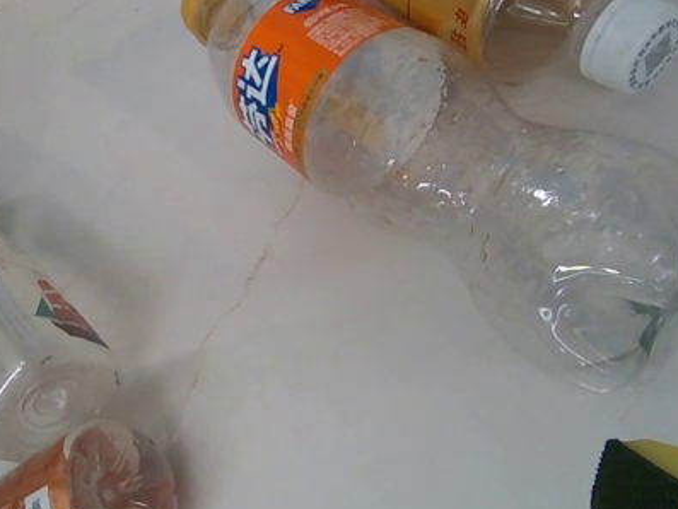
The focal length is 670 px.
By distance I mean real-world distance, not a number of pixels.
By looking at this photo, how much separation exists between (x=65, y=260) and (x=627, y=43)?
0.964 feet

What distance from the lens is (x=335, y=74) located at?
0.23 meters

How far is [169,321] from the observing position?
31.7cm

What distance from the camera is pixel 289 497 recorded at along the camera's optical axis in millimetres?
263

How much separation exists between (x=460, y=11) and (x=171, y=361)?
0.20 metres

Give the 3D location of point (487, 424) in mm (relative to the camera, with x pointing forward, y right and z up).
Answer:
(240, 50, -58)

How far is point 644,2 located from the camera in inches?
8.56

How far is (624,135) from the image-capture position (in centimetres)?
25.2

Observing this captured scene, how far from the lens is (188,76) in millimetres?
369

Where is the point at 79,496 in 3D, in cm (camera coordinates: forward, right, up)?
(23.2, -9.3, -8.7)

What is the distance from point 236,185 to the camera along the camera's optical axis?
12.85 inches

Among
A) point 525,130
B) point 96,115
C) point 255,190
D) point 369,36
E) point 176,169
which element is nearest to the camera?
point 525,130

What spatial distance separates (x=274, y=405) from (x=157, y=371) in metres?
0.07

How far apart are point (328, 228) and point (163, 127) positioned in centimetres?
13.1

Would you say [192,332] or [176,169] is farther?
[176,169]

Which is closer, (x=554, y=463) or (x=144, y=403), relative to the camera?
(x=554, y=463)

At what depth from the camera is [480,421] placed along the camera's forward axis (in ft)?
0.79
